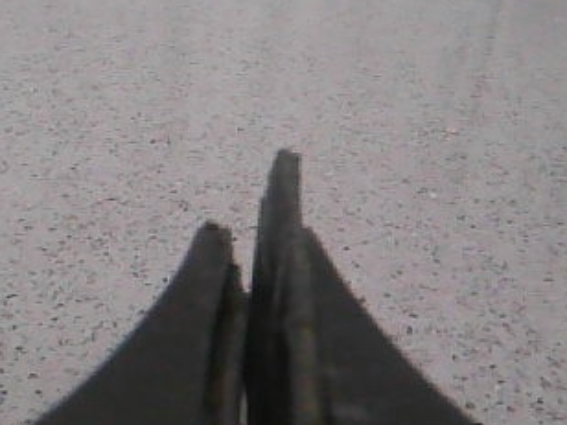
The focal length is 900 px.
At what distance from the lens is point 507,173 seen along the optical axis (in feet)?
1.340

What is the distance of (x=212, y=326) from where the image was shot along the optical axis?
95 millimetres

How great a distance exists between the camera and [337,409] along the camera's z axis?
0.079 m

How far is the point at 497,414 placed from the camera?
0.263 metres

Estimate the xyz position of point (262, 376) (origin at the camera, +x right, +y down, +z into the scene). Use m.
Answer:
(-0.002, 0.018, 0.103)

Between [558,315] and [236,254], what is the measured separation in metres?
0.111

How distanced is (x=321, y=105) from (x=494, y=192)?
11.3cm

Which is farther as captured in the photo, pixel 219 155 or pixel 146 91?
pixel 146 91

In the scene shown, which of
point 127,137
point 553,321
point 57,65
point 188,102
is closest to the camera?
point 553,321

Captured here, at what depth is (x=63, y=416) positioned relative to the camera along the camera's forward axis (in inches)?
2.98

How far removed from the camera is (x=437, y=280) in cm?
32.3

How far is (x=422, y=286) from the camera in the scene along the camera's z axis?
0.318m

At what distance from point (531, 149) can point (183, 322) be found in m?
0.365

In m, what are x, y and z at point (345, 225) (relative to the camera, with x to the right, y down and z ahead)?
(0.024, 0.005, 0.353)

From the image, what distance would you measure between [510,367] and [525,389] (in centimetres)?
1.0

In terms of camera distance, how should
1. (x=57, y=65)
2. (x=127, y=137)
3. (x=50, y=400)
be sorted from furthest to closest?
(x=57, y=65)
(x=127, y=137)
(x=50, y=400)

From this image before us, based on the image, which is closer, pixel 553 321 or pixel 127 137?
pixel 553 321

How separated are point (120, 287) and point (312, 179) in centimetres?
11.3

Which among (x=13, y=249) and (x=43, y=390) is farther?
(x=13, y=249)

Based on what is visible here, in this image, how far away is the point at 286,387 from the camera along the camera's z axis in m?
0.089

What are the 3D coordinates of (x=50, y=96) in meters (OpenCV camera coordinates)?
(-0.116, -0.057, 0.446)

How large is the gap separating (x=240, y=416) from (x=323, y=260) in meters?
0.021

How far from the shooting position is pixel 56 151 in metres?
0.390
